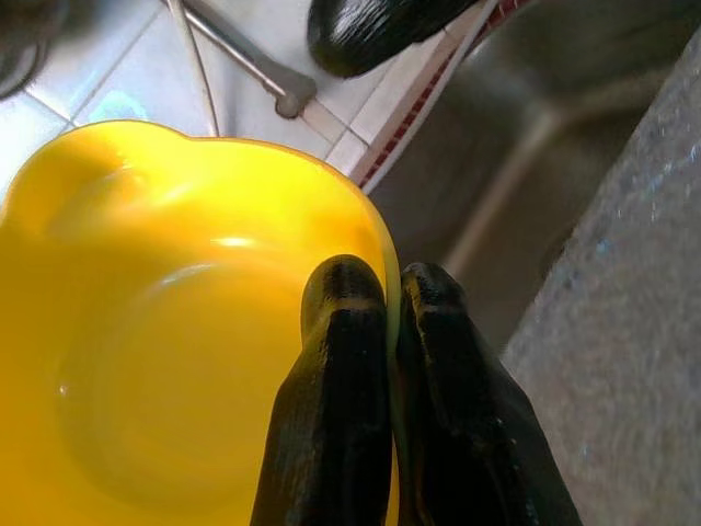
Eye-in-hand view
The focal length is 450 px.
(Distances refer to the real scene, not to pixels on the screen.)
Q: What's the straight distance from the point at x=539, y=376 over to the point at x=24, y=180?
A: 167 millimetres.
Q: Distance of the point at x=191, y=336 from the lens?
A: 144 millimetres.
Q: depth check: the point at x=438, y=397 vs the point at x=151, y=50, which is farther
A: The point at x=151, y=50.
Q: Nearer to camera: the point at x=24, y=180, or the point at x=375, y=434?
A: The point at x=375, y=434.
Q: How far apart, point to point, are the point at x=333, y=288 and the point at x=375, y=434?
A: 31 millimetres.
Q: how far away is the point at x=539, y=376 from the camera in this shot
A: 138 millimetres.
